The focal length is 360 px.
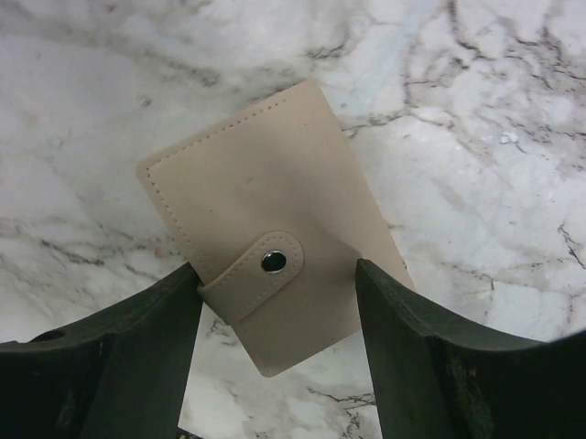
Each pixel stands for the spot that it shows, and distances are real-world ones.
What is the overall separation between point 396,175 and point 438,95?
0.036 meters

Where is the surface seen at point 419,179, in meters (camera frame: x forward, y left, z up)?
(0.157, -0.054, 0.018)

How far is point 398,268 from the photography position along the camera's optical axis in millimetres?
151

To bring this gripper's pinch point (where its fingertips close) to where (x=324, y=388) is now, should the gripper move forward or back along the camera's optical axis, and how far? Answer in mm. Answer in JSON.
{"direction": "forward", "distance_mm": 41}

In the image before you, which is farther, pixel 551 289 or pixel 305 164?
pixel 551 289

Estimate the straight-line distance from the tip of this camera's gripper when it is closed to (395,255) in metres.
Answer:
0.048

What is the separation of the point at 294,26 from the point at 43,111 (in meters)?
0.111

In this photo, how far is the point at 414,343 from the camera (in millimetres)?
66

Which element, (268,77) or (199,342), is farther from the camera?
(268,77)

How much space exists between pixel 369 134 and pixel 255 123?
0.050 m

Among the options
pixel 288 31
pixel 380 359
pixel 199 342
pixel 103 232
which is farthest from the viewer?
pixel 103 232

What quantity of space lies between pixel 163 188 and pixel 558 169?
0.164 metres

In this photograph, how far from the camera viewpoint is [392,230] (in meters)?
0.164

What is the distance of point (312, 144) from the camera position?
134 mm

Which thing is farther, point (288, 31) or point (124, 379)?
point (288, 31)

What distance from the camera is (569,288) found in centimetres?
17.1

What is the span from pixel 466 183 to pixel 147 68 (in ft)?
0.469

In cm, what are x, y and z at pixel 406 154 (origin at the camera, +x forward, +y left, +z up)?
(15.4, -4.8, 2.9)

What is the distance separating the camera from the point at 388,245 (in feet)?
0.485

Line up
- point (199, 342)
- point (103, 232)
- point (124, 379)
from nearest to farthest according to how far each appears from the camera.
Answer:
point (124, 379) → point (199, 342) → point (103, 232)

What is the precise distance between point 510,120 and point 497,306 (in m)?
0.088

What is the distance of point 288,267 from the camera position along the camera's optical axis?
136 millimetres

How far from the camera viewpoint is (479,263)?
16.8 centimetres

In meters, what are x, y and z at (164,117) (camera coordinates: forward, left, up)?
(0.151, 0.055, 0.044)

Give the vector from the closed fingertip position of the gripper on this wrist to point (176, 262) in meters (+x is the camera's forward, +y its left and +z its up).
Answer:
(0.021, 0.050, 0.000)

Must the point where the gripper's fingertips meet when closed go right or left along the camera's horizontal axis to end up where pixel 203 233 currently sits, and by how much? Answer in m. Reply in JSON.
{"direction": "left", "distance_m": 0.027}

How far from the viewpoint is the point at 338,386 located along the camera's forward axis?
18.9 centimetres
